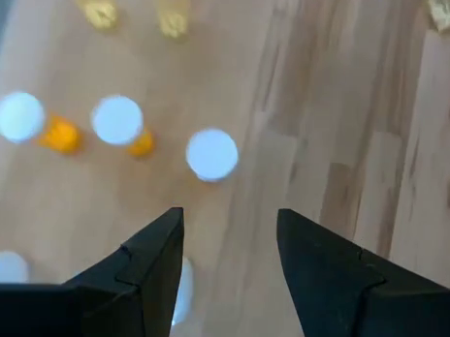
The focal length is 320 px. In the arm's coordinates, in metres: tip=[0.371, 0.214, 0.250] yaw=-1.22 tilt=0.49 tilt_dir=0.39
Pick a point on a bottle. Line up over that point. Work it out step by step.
Bottle: at (101, 10)
Where the gripper would land: (226, 219)
Gap right in the picture ≈ -0.091 m
Gap up in the picture ≈ 0.150 m
Picture right, in the arm's axes = (cos(yaw), sin(yaw)) = (cos(-1.22), sin(-1.22)) = (0.344, -0.939)
Picture up, in the arm's axes = (-sin(yaw), cos(yaw)) = (0.939, 0.344)
Move = gap right · picture right + gap up · picture up = -0.091 · (0.344, -0.939) + 0.150 · (0.939, 0.344) = (0.110, 0.137) m
Target = tip + move = (0.371, 0.214) + (0.110, 0.137) = (0.481, 0.351) m
Length of the move = √(0.110² + 0.137²) = 0.176 m
Lined up before moving (within 0.02 m)? 0.176 ≥ 0.02, so no
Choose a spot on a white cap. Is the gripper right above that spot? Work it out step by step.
White cap: at (210, 148)
Where the gripper would land: (226, 219)
Gap right in the picture ≈ -0.010 m
Gap up in the picture ≈ 0.038 m
Picture right, in the arm's axes = (cos(yaw), sin(yaw)) = (cos(-1.22), sin(-1.22)) = (0.344, -0.939)
Picture up, in the arm's axes = (-sin(yaw), cos(yaw)) = (0.939, 0.344)
Move = gap right · picture right + gap up · picture up = -0.010 · (0.344, -0.939) + 0.038 · (0.939, 0.344) = (0.032, 0.022) m
Target = tip + move = (0.371, 0.214) + (0.032, 0.022) = (0.403, 0.236) m
Length of the move = √(0.032² + 0.022²) = 0.039 m
Lined up (within 0.02 m)? 0.039 ≥ 0.02, so no
